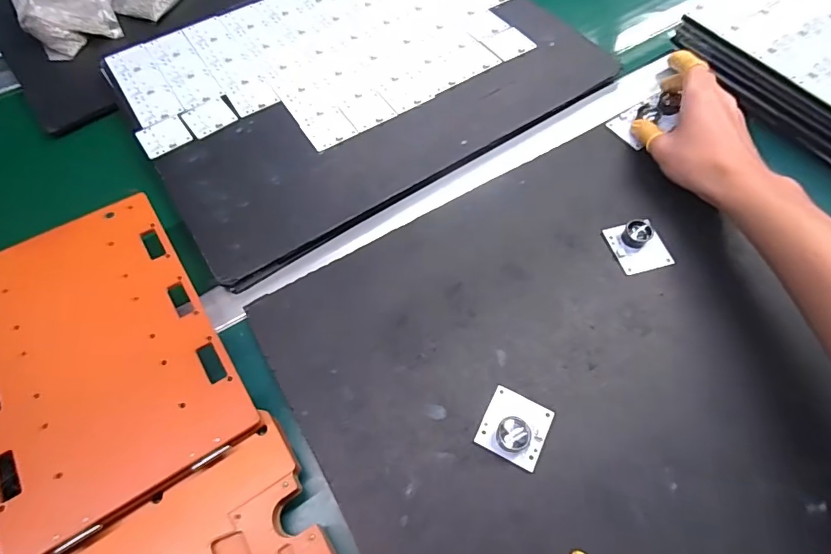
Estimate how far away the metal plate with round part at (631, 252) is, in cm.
40.4
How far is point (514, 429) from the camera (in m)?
0.328
